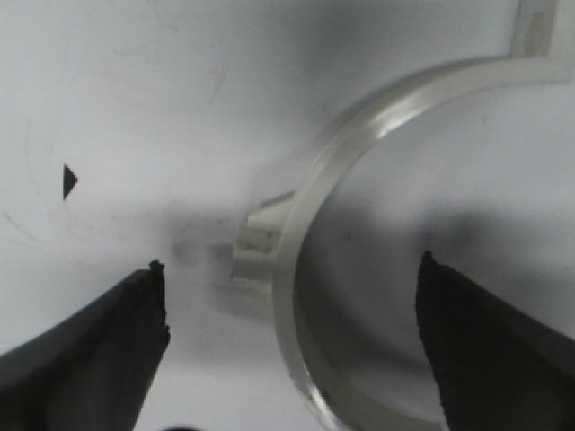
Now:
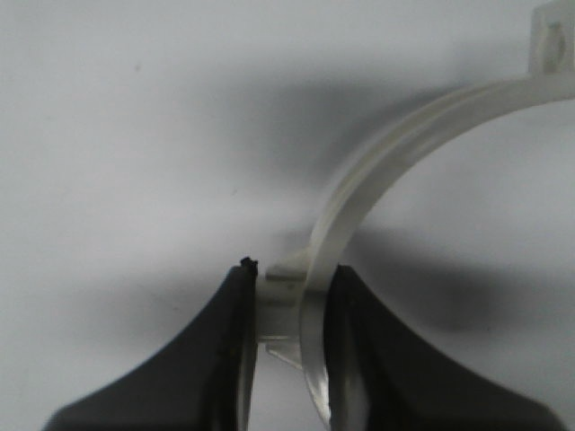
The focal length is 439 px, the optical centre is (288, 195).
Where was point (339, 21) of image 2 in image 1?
out of view
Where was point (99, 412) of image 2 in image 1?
on the gripper
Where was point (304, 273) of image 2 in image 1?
moved
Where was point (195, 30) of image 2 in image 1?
out of view
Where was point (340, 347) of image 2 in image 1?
on the gripper
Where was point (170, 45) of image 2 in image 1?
out of view
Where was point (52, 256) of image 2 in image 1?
out of view
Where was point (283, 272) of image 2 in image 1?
moved
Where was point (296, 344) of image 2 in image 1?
moved
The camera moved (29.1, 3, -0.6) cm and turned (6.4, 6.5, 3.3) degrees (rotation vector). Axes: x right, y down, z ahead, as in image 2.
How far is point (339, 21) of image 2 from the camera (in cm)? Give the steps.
In image 1: out of view, so can't triangulate
Depth by eye ≈ 14.8 cm
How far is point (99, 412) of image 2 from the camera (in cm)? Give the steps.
In image 1: it moves with the camera, so can't triangulate
Depth by eye ≈ 5.9 cm
